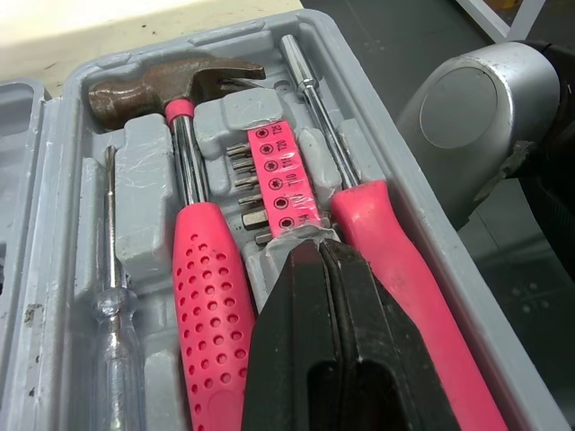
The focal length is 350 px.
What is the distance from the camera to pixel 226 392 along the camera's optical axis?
0.272 feet

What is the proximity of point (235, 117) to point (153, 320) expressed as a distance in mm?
74

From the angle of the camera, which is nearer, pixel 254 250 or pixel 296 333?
pixel 296 333

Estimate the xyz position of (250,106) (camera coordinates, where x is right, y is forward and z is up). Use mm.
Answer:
(-14, 128, 40)

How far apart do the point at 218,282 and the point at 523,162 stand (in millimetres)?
237

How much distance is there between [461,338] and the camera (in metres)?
0.084

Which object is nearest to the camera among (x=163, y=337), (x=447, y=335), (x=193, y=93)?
(x=447, y=335)

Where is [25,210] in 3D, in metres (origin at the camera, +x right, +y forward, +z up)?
(-0.086, 0.114, 0.002)

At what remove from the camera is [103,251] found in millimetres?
111

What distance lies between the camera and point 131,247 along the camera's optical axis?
0.342 feet

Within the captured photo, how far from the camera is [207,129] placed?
12.8 centimetres

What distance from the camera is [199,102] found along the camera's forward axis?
0.143 meters

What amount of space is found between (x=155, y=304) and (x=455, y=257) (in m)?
0.091

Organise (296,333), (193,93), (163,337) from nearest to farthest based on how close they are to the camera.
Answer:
(296,333)
(163,337)
(193,93)

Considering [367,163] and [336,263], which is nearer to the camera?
[336,263]

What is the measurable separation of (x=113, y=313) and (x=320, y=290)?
0.219ft

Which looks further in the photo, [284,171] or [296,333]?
[284,171]

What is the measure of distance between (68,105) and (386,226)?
129mm

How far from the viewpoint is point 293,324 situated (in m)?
0.063

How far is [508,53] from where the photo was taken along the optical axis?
0.218 m

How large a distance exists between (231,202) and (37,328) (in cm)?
6.7

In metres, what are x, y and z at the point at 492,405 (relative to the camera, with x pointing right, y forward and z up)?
(0.045, 0.077, -0.042)

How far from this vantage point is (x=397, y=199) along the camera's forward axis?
0.115 meters
